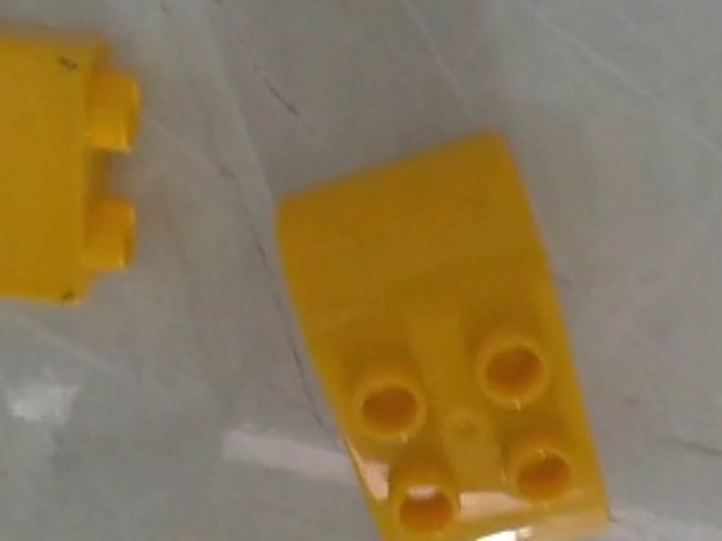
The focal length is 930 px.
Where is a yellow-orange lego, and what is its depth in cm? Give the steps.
Position in the image: (417, 271)
Edge pixels: (329, 402), (563, 324)
Apparent size = sqrt((563 - 329)**2 + (402 - 324)**2) = 247 px
Physical size ~ 3.1 cm
Distance from the camera = focal length * physical size / apparent size = 930 * 3.1 / 247 = 11.7 cm
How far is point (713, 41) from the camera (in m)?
0.119
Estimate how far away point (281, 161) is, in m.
0.124
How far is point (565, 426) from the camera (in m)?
0.121
